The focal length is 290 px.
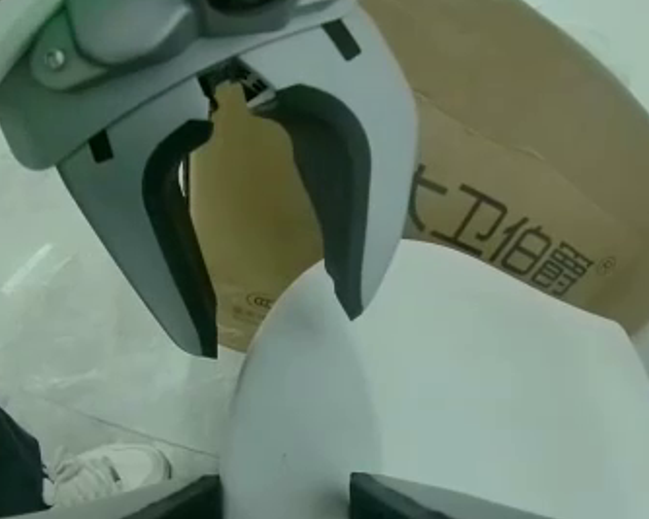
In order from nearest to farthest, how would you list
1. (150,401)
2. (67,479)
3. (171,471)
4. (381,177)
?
(381,177) < (67,479) < (171,471) < (150,401)

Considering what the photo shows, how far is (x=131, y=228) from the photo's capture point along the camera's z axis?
0.08 m

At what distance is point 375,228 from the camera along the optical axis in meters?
0.11

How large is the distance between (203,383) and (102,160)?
52.7 centimetres

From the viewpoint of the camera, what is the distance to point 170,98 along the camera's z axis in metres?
0.07

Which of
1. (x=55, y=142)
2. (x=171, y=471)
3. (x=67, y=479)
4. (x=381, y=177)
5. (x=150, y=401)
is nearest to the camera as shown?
(x=55, y=142)

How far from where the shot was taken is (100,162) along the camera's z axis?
2.71 inches

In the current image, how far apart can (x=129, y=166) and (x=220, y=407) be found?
51.8 centimetres

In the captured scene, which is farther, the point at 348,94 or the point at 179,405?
the point at 179,405

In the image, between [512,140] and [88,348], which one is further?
[88,348]

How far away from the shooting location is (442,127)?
0.993 feet

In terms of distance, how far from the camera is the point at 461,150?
314 millimetres

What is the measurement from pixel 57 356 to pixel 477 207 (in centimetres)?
75.5

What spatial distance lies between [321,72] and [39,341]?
2.332 feet

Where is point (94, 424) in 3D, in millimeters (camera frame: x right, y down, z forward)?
(-409, 274, 372)

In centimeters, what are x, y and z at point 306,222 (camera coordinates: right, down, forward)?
(-2.3, -4.8, 38.8)

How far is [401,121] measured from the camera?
0.09 m

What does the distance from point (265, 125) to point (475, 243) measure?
288mm

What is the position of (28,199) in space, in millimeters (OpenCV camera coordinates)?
(-911, -251, 686)

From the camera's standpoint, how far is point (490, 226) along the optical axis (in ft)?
1.18

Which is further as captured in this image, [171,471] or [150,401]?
[150,401]

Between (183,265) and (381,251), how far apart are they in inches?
2.79

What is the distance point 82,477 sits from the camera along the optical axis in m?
0.24
